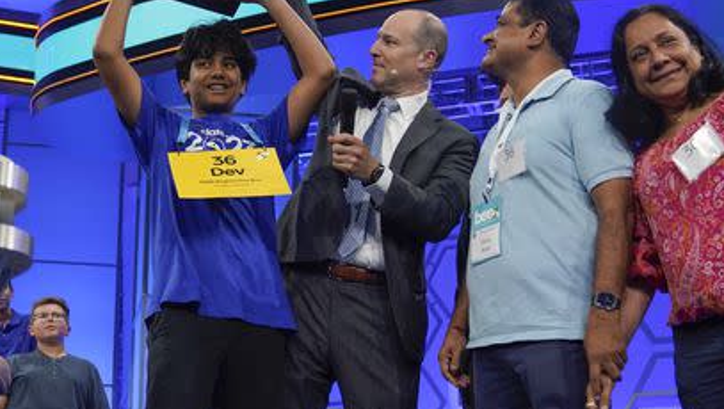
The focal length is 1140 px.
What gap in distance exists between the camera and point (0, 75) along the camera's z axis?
7.23m

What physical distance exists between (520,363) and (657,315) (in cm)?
445

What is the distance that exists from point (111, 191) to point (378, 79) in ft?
18.0

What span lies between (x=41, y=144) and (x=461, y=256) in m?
5.72

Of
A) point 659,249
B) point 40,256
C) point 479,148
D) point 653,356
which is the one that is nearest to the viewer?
point 659,249

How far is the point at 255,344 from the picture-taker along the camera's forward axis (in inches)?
89.6

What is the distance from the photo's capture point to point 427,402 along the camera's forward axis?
674cm

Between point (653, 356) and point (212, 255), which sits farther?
point (653, 356)

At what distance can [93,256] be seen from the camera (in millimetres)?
7754

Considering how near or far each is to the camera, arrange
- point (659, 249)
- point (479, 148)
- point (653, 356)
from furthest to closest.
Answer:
point (653, 356) → point (479, 148) → point (659, 249)

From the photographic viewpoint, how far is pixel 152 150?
246cm

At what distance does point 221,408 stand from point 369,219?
0.55 m

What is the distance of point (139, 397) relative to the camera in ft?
23.9

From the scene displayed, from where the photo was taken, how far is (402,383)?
2415 millimetres

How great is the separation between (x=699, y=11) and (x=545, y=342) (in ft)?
12.5

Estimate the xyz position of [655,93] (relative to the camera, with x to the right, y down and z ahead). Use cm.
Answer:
(55, -21, 216)

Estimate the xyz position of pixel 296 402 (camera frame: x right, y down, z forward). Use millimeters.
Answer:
(-141, 426, 2424)

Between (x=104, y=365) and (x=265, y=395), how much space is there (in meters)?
5.57

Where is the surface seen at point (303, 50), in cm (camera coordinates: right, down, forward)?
(-13, -33, 248)

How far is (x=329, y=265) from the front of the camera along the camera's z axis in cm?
250

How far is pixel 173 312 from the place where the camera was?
7.41ft

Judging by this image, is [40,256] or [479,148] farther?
[40,256]

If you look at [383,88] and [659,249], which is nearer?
[659,249]
